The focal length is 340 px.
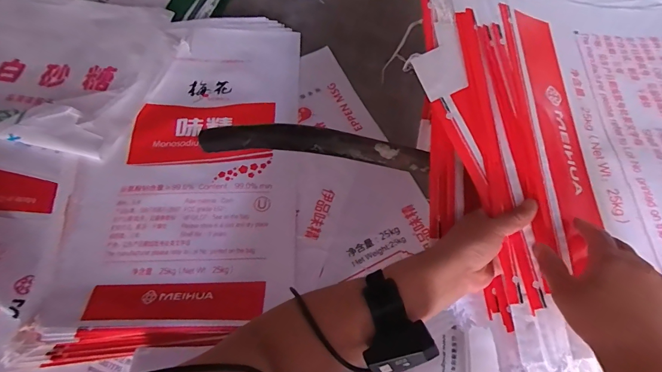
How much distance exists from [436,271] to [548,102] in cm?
27.6

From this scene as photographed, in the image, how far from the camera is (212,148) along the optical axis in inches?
17.12

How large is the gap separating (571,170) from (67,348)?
0.950 metres

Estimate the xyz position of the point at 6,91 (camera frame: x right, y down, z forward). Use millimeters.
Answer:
(-940, -274, 1037)

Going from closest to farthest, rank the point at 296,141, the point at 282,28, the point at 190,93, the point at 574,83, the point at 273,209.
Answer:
the point at 296,141, the point at 574,83, the point at 273,209, the point at 190,93, the point at 282,28

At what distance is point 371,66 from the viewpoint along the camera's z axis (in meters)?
1.074

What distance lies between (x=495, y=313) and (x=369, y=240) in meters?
0.430

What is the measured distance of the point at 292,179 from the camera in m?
0.886

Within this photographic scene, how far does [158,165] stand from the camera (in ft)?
3.002

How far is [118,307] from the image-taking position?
0.738m

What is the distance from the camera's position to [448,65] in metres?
0.441

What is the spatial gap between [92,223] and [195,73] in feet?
1.578

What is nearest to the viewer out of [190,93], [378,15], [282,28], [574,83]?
[574,83]

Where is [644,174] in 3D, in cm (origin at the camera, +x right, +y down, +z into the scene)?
(41.1, -1.5, 44.0)

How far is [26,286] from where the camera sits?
30.45 inches

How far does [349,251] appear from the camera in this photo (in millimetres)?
829

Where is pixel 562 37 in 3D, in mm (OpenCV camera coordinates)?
(347, -221, 512)

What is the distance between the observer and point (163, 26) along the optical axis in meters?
1.038

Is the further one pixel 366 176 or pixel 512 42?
pixel 366 176

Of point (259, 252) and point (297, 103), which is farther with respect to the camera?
point (297, 103)

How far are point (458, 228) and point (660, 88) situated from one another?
16.05 inches

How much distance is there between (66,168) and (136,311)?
452mm

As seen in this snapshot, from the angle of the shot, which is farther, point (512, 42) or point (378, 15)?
point (378, 15)
